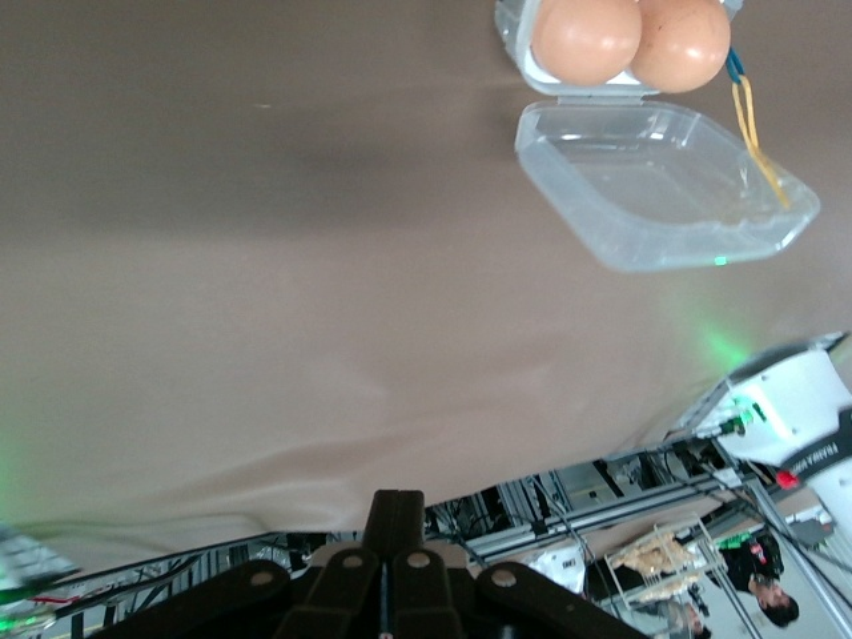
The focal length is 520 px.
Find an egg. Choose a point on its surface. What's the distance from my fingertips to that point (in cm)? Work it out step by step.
Where the fingertips would meet: at (397, 520), depth ≈ 16.4 cm
Egg: at (583, 39), depth ≈ 19.9 cm
Forward = object depth − fingertip depth = 19.9 − 16.4 = 3.5 cm
Right of the fingertips ≈ 7.0 cm
Down from the fingertips ≈ -17.3 cm
Distance = √(forward² + right² + down²) = √(3.5² + 7.0² + (-17.3)²) = 19.0 cm
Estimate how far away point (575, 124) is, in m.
0.244
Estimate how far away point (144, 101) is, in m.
0.219
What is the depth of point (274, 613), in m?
0.106
